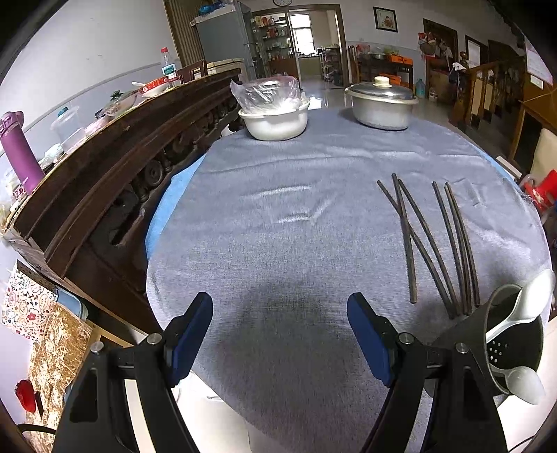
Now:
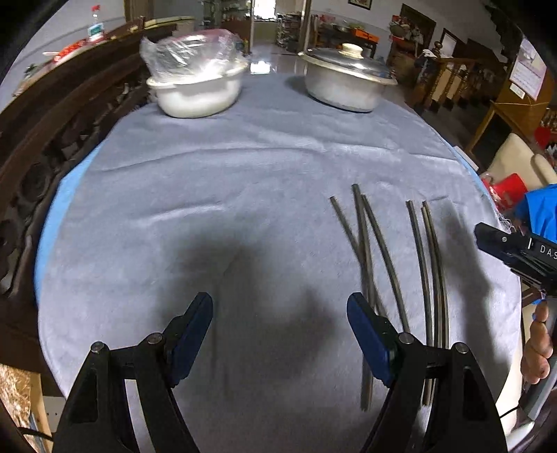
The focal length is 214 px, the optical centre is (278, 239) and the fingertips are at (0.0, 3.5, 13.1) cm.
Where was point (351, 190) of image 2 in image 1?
[391, 177]
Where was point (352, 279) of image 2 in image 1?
[394, 222]
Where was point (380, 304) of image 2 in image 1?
[415, 236]
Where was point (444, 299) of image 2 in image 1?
[465, 238]
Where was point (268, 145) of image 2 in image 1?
[333, 155]
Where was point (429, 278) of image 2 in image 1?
[452, 226]
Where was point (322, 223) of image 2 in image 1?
[372, 194]
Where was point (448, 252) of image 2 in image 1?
[467, 212]
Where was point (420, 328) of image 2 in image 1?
[449, 255]
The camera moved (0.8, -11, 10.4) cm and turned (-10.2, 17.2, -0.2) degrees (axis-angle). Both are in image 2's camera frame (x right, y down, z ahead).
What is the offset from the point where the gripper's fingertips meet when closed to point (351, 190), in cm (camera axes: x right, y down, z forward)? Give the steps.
Same point in image 1: (391, 177)
Lens distortion: too large to triangulate
Estimated depth ≈ 24.5 cm
Right of the camera ≈ 8.9 cm
Down from the camera ≈ -6.0 cm
From the fingertips = (right, down, depth) - fingertips = (8.9, -6.0, 24.5) - (0.0, 3.5, 13.1) = (8.9, -9.5, 11.4) cm
Between the fingers? no
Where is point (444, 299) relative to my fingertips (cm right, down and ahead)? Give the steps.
Same point in image 1: (465, 238)
Lens distortion: too large to triangulate
Estimated depth ≈ 17.8 cm
Right of the camera ≈ 18.5 cm
Down from the camera ≈ 6.7 cm
From the fingertips = (right, down, depth) - fingertips = (18.5, 6.7, 17.8) - (0.0, 3.5, 13.1) = (18.5, 3.2, 4.7) cm
Between the fingers? no
